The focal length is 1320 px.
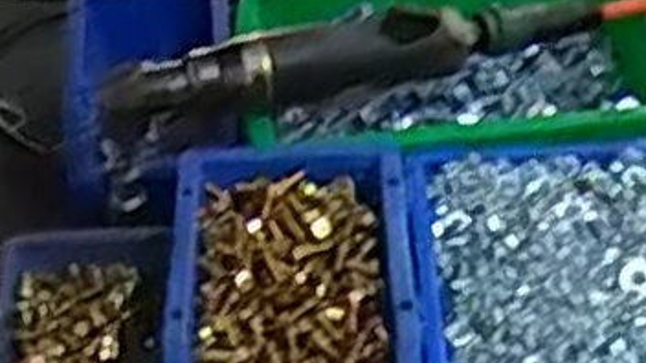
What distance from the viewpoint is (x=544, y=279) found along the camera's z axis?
0.615m

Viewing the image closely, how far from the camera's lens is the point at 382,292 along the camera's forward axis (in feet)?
1.986

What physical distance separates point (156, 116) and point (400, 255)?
161mm

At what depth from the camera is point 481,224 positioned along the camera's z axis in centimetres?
65.0

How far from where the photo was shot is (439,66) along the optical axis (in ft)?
2.536

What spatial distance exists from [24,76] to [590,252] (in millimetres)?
469

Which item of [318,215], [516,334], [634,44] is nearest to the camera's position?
[516,334]

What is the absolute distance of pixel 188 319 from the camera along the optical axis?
1.974 ft

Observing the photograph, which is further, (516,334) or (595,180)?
(595,180)

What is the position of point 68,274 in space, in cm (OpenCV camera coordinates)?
(-13.2, 4.8, 67.8)

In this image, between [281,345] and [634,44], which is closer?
[281,345]

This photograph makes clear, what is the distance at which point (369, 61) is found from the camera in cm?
72.8

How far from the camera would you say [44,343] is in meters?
0.658

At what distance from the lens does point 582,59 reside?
0.812 meters

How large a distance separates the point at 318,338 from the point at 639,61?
28.4 cm

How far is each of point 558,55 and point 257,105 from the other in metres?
0.206

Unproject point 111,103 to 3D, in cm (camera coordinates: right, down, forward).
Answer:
(-11.0, -4.1, 68.1)

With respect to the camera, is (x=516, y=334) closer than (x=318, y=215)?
Yes

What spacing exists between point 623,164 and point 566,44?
15.7cm

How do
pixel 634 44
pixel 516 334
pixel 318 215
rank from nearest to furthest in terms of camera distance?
1. pixel 516 334
2. pixel 318 215
3. pixel 634 44

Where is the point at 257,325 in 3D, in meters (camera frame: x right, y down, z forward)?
(-0.030, 0.067, 0.612)

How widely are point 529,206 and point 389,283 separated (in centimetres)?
9.5

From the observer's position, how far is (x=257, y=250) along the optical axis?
0.638 metres
